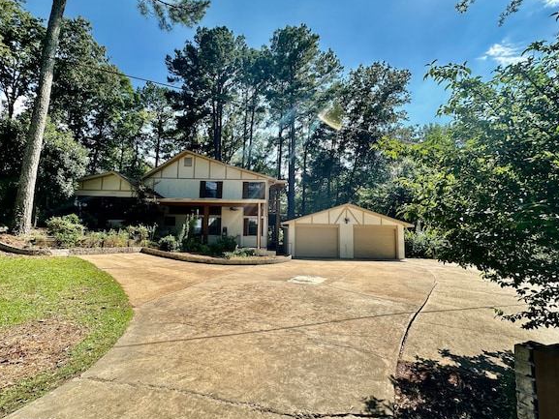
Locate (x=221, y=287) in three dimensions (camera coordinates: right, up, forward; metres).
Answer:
(-1.54, -2.04, 6.40)

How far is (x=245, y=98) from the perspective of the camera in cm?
2686

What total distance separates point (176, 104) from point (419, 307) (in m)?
25.3

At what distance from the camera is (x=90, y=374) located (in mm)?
2583

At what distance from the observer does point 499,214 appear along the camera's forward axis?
2.39 meters

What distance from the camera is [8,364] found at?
2674mm

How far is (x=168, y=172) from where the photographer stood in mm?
17344

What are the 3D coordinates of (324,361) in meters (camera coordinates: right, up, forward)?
(0.52, -1.83, 3.00)

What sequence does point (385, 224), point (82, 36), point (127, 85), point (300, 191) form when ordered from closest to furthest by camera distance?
1. point (385, 224)
2. point (82, 36)
3. point (127, 85)
4. point (300, 191)

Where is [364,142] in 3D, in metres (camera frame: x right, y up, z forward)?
(9.24, 7.34, 27.92)

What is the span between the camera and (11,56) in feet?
55.0

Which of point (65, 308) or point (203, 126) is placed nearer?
point (65, 308)

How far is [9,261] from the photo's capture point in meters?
6.38

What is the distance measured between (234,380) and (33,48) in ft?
87.6

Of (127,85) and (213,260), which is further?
(127,85)

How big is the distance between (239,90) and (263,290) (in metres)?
24.8

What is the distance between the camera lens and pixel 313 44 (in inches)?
909

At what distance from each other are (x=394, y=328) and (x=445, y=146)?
2.96 metres

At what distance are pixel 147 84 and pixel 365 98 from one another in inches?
940

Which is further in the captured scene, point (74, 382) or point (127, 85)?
point (127, 85)

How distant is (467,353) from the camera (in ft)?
11.3

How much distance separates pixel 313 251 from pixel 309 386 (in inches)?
554

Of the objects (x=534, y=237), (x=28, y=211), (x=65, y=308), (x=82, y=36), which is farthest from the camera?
(x=82, y=36)
